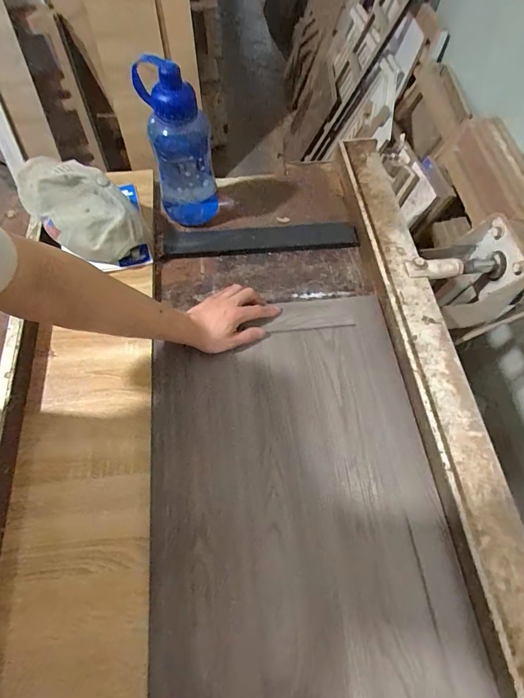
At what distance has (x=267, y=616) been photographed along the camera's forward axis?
0.484 metres

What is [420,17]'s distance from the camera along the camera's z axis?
1015 millimetres

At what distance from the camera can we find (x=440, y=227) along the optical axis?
1.192m

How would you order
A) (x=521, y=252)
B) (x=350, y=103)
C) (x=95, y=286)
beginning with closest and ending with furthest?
1. (x=95, y=286)
2. (x=521, y=252)
3. (x=350, y=103)

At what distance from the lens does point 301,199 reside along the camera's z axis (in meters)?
0.823

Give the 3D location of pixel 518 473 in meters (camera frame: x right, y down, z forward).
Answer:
(0.692, 0.336, 1.077)

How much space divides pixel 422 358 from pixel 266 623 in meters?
0.424

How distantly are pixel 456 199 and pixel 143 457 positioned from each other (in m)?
1.046

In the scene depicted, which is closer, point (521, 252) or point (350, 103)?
point (521, 252)

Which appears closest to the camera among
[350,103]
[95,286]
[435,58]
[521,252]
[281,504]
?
[95,286]

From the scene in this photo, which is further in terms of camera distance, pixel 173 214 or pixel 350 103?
pixel 350 103

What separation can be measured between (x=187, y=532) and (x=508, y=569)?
0.400m

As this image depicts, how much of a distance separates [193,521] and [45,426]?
247mm

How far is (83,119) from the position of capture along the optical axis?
4.585ft

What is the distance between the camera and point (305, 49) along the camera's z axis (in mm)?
1817

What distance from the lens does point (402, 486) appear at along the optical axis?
538mm

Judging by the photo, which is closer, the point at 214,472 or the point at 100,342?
the point at 214,472

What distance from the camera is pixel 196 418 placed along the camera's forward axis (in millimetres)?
588

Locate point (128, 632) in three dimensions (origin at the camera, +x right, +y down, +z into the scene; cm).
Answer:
(-15.3, 32.7, 45.8)

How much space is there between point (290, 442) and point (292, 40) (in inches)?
80.70

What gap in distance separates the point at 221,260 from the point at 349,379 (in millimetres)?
316

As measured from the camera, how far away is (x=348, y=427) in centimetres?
58.9

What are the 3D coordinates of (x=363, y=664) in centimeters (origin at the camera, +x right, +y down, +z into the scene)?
(11.7, 36.5, 46.1)
